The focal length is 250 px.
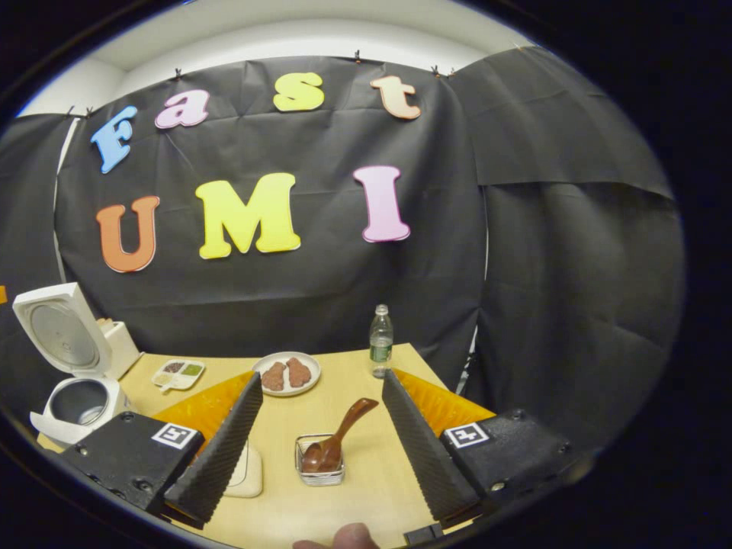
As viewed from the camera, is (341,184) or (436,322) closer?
(341,184)

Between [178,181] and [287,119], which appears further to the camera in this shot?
[287,119]

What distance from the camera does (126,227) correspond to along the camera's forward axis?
0.560 meters

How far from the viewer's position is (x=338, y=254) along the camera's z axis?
0.806 metres

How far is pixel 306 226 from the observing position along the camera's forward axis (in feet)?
2.569

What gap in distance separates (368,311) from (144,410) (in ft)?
2.654

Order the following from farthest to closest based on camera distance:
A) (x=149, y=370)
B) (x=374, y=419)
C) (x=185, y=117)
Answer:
(x=185, y=117)
(x=149, y=370)
(x=374, y=419)

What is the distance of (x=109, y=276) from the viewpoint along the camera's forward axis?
544 mm

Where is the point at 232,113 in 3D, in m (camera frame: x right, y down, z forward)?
(-0.460, -0.704, 0.632)

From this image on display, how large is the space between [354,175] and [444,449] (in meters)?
0.873

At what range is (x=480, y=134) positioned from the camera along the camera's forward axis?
83.7 centimetres

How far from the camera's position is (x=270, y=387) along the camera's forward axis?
1.744 ft

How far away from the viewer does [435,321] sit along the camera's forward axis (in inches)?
36.84

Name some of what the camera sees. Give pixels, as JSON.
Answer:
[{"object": "chopstick holder", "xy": [321, 480]}]

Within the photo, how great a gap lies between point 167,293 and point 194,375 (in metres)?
0.359

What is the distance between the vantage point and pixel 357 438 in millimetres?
385

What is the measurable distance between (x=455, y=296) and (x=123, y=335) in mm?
1245

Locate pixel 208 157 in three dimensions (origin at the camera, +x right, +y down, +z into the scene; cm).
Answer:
(-53.0, -48.4, 64.2)
